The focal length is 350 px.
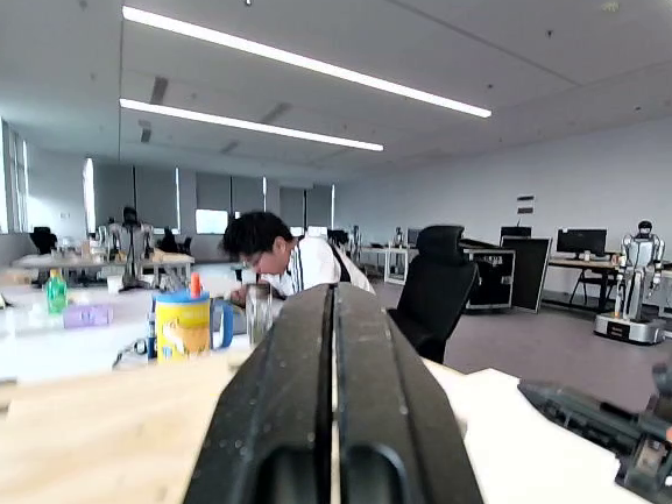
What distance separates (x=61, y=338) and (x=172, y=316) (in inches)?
26.27

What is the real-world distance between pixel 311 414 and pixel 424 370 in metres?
0.023

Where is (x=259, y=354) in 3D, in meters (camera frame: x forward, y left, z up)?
(0.067, 0.015, -0.020)

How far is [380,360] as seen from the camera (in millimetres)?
64

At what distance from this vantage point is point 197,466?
0.169 ft

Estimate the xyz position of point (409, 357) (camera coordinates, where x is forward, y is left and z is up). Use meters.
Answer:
(0.066, -0.014, -0.020)

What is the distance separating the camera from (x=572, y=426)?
0.860ft

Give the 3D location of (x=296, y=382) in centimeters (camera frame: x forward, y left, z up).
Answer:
(6.0, 0.7, -2.3)

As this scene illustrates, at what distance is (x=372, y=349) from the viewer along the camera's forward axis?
0.066m

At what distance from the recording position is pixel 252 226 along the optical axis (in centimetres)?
121.2

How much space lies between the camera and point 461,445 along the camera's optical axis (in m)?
0.053

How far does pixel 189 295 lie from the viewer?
58.1 centimetres

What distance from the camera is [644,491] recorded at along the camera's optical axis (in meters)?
0.222

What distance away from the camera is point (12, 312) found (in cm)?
120.5
